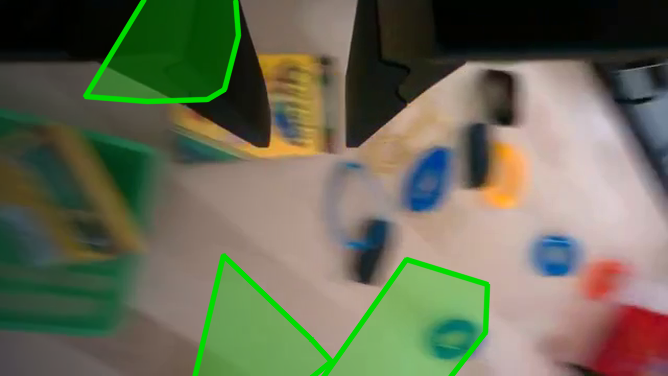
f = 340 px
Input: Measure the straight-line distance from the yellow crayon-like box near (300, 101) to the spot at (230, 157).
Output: The distance is about 6 cm.
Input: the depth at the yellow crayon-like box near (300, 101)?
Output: It's 25 cm away.
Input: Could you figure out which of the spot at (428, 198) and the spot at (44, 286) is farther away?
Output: the spot at (428, 198)
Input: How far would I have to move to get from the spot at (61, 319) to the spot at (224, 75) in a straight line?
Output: About 20 cm apart.
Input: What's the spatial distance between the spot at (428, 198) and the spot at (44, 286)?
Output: Roughly 28 cm.
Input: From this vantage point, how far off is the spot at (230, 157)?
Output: Its depth is about 25 cm.
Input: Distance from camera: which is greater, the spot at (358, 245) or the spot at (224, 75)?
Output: The spot at (358, 245) sits farther back.
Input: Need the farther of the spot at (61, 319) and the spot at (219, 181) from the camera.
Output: The spot at (219, 181) is more distant.
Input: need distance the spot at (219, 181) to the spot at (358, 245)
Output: About 12 cm.
